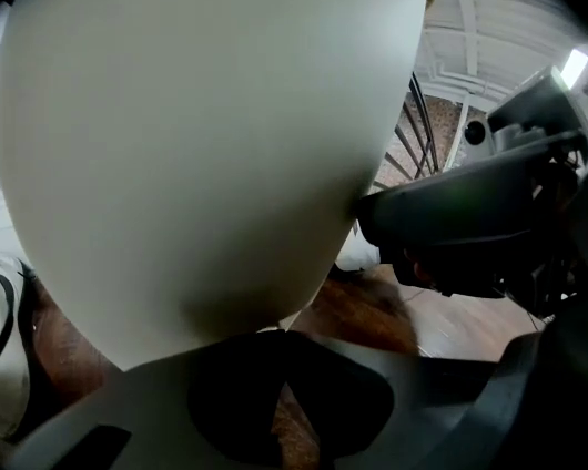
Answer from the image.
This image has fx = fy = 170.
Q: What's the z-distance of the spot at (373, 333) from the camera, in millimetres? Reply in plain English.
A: The spot at (373, 333) appears at a camera distance of 256 mm.
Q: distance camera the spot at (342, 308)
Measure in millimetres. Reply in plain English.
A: The z-distance from the camera to the spot at (342, 308) is 296 mm.
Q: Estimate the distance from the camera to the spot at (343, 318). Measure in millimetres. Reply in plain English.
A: From the viewpoint of this photo, the spot at (343, 318) is 275 mm away.
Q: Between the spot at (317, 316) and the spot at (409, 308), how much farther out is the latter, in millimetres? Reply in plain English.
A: Subtracting the depth of the spot at (317, 316) from that of the spot at (409, 308) gives 62 mm.
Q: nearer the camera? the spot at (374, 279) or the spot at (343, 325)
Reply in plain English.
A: Of the two, the spot at (374, 279) and the spot at (343, 325), the one nearest the camera is the spot at (343, 325).
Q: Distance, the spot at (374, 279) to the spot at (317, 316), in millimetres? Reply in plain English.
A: The distance from the spot at (374, 279) to the spot at (317, 316) is 233 mm.
